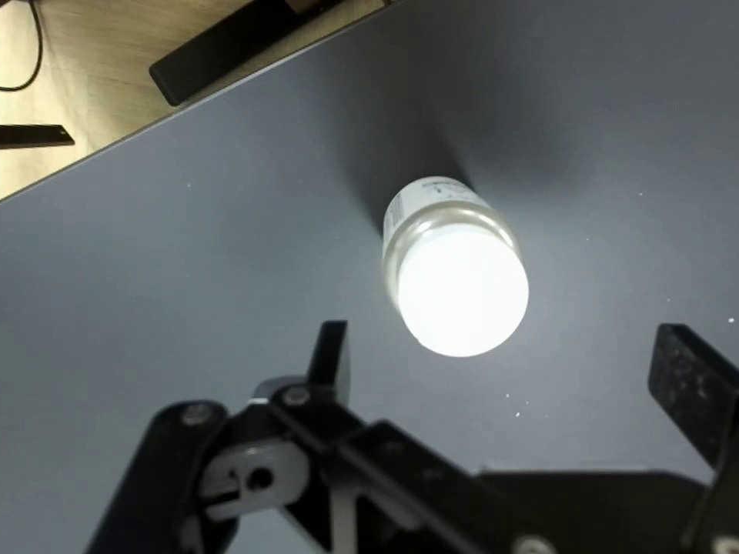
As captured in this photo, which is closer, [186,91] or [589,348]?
[589,348]

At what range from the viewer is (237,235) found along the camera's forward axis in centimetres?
27.9

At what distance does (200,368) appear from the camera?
300 mm

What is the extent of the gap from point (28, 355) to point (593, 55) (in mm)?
314

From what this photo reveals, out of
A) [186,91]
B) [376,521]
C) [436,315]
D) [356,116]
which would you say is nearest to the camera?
[376,521]

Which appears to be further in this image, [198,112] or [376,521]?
[198,112]

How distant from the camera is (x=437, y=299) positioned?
0.583 feet

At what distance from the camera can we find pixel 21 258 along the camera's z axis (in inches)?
11.24

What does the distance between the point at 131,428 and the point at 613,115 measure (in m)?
0.293

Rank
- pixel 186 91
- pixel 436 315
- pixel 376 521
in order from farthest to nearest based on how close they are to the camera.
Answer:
pixel 186 91
pixel 436 315
pixel 376 521

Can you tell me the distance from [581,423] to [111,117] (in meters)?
0.949

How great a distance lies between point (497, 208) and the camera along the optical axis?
271mm

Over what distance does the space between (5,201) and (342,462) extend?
25.9 cm

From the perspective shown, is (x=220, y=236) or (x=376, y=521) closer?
(x=376, y=521)

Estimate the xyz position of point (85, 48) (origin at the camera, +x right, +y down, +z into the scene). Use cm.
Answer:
(-46.6, -37.5, 95.6)

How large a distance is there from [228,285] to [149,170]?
0.065 m

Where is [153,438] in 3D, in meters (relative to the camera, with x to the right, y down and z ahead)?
(-0.038, 0.029, 0.102)

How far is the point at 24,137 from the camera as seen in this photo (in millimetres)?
416

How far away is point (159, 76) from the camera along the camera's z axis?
94.2cm

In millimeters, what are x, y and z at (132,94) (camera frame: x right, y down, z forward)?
(-398, -308, 975)

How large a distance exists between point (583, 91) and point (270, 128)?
14.5cm

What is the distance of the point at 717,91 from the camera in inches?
9.93

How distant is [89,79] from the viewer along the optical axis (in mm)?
970
